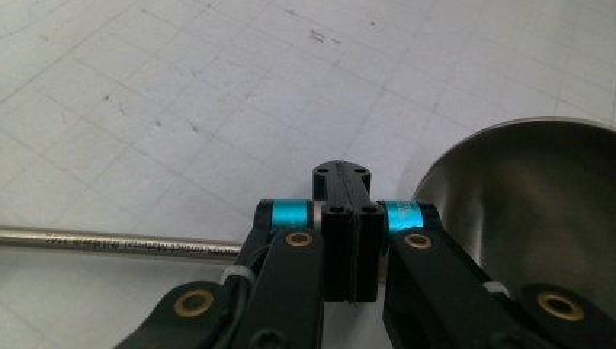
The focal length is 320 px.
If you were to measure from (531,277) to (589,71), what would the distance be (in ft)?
0.406

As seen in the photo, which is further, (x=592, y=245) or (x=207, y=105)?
(x=207, y=105)

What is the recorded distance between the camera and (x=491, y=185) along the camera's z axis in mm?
92

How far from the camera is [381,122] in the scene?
130mm

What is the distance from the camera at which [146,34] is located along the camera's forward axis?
14.3 centimetres

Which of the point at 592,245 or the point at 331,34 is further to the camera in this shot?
the point at 331,34

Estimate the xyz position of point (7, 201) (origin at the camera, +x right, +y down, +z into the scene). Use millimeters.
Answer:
(-101, 9, 105)

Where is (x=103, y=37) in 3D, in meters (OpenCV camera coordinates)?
(-0.092, -0.062, 0.141)

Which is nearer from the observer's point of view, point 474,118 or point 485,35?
point 474,118

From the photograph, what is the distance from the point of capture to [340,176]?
0.294 ft

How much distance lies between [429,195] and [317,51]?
8.7cm

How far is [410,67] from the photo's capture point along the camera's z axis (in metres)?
0.145

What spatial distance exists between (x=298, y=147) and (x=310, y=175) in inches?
0.49

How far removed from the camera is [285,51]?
0.144 meters

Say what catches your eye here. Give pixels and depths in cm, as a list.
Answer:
- bowl (531,211): 9.0 cm

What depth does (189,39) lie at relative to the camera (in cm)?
14.3

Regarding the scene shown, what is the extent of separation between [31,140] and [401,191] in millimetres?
139

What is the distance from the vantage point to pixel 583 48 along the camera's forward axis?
159mm
